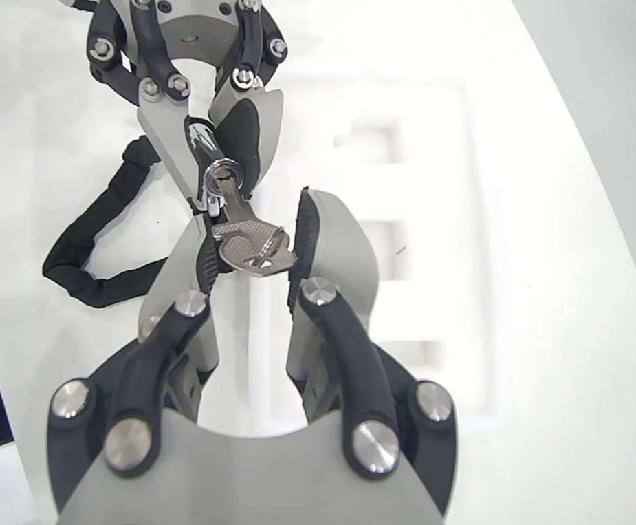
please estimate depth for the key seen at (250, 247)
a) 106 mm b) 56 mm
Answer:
a
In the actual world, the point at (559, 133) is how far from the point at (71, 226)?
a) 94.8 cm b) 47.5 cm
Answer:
b
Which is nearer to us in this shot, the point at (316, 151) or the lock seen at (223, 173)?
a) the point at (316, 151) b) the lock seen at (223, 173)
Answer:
b
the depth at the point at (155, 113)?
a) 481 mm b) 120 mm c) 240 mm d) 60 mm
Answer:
b
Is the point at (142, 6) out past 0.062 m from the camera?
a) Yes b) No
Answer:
a
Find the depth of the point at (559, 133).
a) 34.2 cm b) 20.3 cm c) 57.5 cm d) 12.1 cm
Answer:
a
